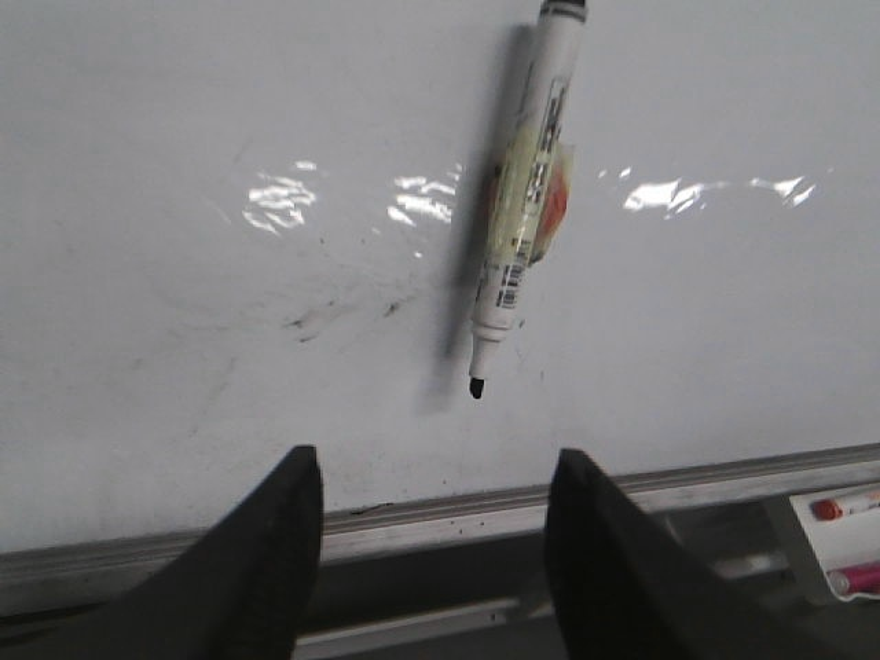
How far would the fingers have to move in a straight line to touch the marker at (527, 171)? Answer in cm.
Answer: about 12.5 cm
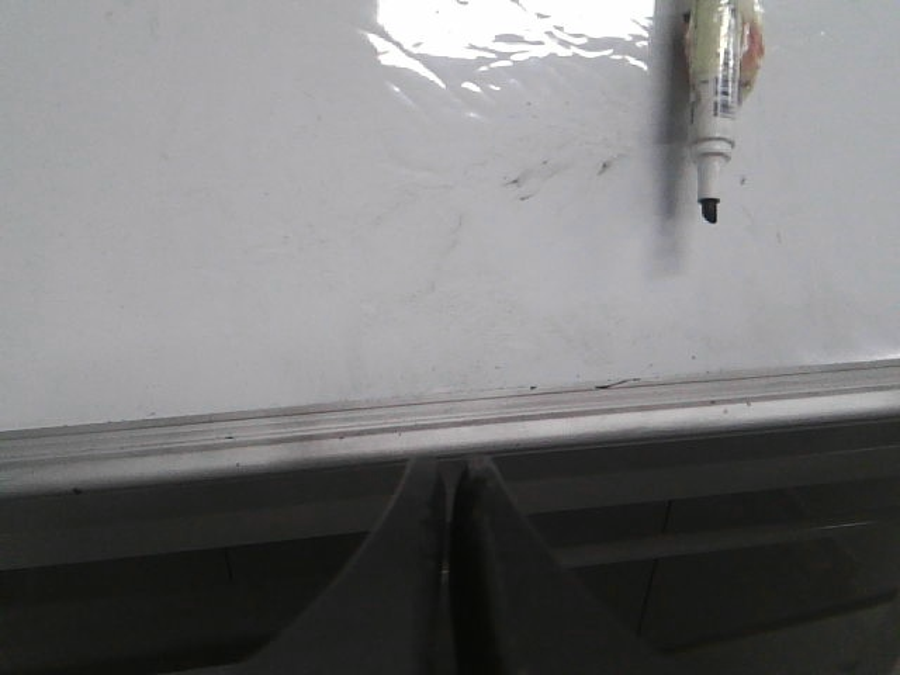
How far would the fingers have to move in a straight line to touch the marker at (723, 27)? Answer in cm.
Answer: about 19.3 cm
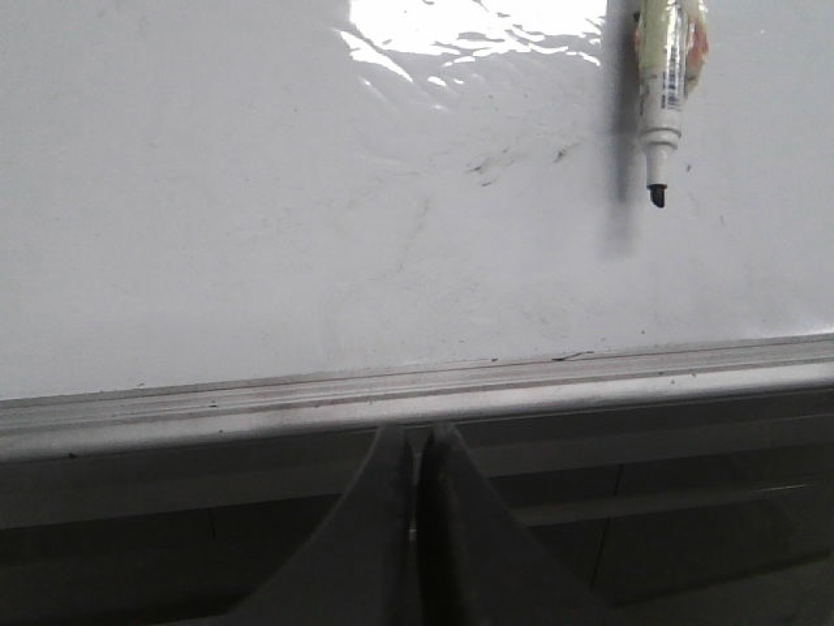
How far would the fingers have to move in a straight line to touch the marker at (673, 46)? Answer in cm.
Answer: about 18.9 cm
